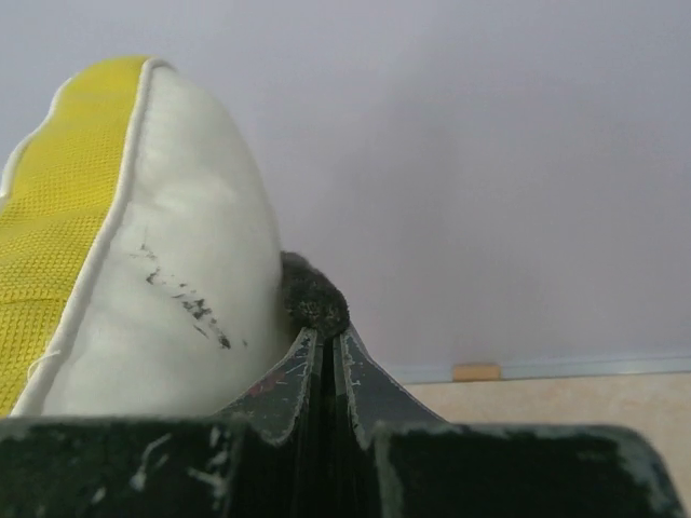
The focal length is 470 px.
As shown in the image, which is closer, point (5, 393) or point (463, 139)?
point (5, 393)

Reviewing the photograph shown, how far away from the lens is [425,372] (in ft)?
2.65

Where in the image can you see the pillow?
(178, 292)

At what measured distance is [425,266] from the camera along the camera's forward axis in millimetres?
639

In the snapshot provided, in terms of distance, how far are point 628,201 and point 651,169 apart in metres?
0.04

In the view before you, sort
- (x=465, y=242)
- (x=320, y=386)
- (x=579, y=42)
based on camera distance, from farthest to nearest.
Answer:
(x=465, y=242)
(x=579, y=42)
(x=320, y=386)

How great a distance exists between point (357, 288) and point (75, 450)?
26.22 inches

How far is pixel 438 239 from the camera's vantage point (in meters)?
0.60

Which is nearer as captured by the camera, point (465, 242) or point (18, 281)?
point (18, 281)

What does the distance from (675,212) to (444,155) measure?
266 mm

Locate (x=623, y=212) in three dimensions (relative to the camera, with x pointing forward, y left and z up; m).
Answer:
(0.528, -0.316, 0.053)

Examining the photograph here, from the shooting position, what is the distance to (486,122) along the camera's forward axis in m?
0.48

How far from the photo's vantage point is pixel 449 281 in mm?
651

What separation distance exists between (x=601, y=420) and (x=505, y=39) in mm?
533

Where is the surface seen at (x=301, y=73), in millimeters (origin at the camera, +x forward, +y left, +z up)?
(473, 45, 188)

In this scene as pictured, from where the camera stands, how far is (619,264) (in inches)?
22.88

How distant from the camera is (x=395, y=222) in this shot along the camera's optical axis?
594 mm

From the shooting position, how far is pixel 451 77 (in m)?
0.45
